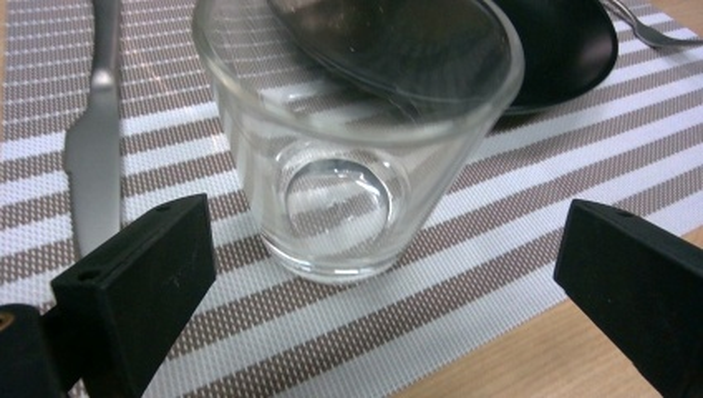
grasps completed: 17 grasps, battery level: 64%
[request] Distance from camera to the striped placemat near (x=539, y=166): does it exceed 10 centimeters? (yes/no)
[reply] Yes.
[request] Let me know the depth of point (x=491, y=269).
[reply] Maybe 14.6 centimeters.
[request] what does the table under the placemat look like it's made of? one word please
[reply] wood
[request] Depth to point (x=602, y=17), please.
[reply] Around 21.9 centimeters.
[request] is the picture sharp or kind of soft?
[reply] it's a bit soft and grainy, but everything is still easy to make out.
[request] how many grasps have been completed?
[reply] 17 grasps have been completed.
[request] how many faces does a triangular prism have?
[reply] five faces
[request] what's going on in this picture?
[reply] a gripper is positioned around a clear empty tumbler on a striped placemat, with a knife, a fork and a black dish nearby.
